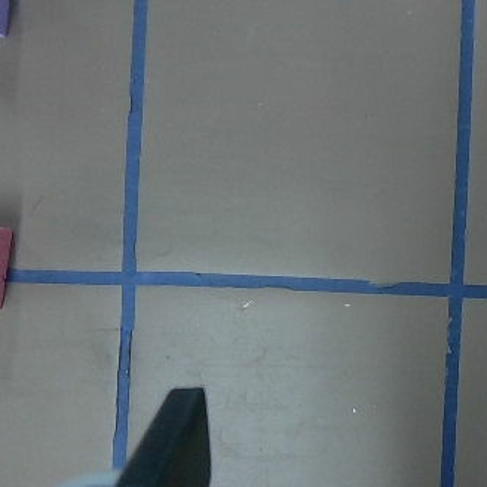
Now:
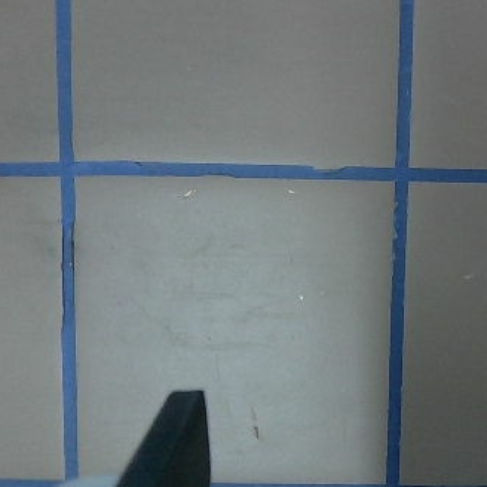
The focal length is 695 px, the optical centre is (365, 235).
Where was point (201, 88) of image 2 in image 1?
[263, 203]
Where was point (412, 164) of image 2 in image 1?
[466, 280]
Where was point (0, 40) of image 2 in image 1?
[72, 154]
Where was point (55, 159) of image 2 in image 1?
[118, 269]
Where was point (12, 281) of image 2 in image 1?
[68, 387]
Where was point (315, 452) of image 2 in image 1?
out of view
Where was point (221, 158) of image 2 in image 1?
[280, 271]
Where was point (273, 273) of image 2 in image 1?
[327, 386]
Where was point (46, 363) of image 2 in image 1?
[97, 471]
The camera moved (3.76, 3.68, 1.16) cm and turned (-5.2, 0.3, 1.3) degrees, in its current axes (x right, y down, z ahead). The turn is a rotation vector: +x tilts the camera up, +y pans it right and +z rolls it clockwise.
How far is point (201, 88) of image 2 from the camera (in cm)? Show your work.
Match in image 1: (263, 203)
Lens distortion: small
With the camera's turn undone = (263, 203) rotated by (5.2, -0.3, -1.3) degrees = (257, 142)
Shift in x = 257 − 201 = 56 px
Pixels from centre = 257 − 365 = -108 px
Depth = (focal length × move right − pixels from centre × move ahead) ÷ shift = (695 × 3.76 − (-108) × 1.16) ÷ 56 = (2613.2 − (-125.28)) ÷ 56 = 2738.48 ÷ 56 = 48.9 cm
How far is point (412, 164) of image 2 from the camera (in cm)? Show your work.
Match in image 1: (466, 280)
Lens distortion: small
With the camera's turn undone = (466, 280) rotated by (5.2, -0.3, -1.3) degrees = (462, 215)
Shift in y = 215 − 164 = 51 px
Pixels from centre = 215 − 235 = -20 px
Depth = (focal length × move down − pixels from centre × move ahead) ÷ shift = (695 × 3.68 − (-20) × 1.16) ÷ 51 = (2557.6 − (-23.2)) ÷ 51 = 2580.8 ÷ 51 = 50.6 cm
